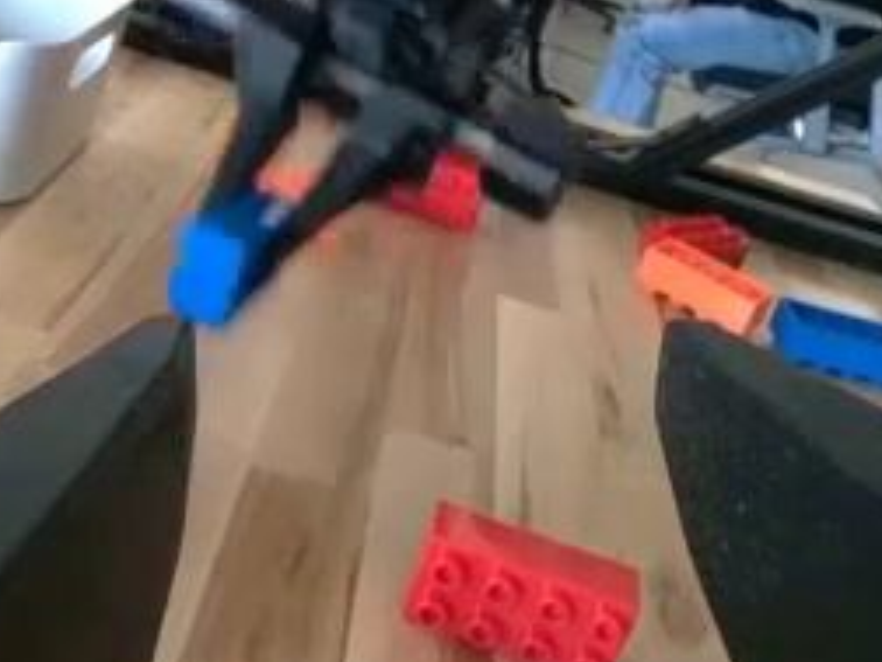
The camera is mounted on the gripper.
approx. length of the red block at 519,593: 62 mm
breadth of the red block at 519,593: 35 mm
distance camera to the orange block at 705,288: 590 mm
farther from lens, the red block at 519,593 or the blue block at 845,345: the blue block
